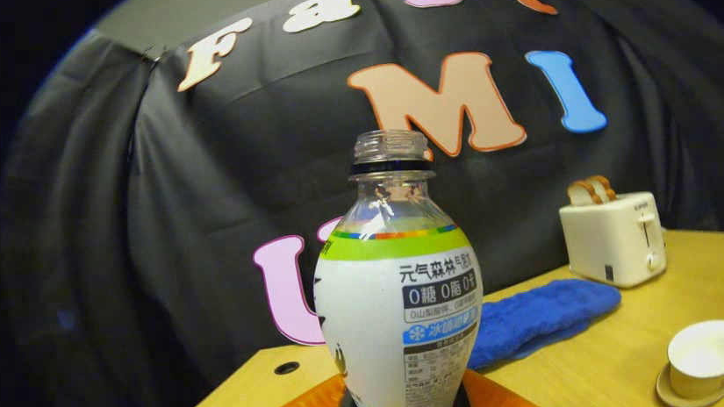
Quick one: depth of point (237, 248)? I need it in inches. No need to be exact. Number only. 23
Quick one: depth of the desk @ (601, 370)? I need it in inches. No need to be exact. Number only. 6
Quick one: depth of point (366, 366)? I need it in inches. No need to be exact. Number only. 3
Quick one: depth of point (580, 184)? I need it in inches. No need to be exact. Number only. 16
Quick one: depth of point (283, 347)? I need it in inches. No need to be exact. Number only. 21
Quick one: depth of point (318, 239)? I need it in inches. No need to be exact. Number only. 23
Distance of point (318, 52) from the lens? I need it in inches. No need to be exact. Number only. 24
